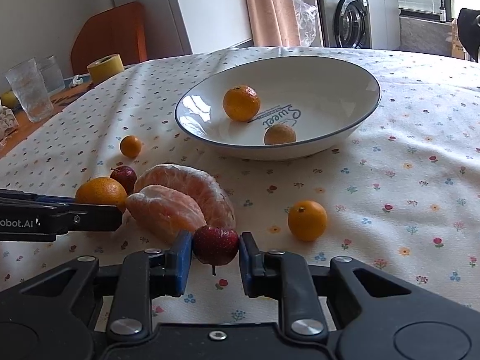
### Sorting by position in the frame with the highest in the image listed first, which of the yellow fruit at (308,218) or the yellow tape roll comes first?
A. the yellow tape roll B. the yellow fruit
A. the yellow tape roll

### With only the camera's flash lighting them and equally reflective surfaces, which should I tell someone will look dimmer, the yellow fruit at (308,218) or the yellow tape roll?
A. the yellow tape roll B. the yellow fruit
A. the yellow tape roll

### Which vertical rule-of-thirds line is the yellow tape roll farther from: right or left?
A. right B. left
A. right

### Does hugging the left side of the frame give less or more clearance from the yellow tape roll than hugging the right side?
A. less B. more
A. less

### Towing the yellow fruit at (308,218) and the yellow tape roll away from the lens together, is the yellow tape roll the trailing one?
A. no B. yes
A. no

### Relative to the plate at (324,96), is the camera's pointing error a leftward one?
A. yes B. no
A. yes

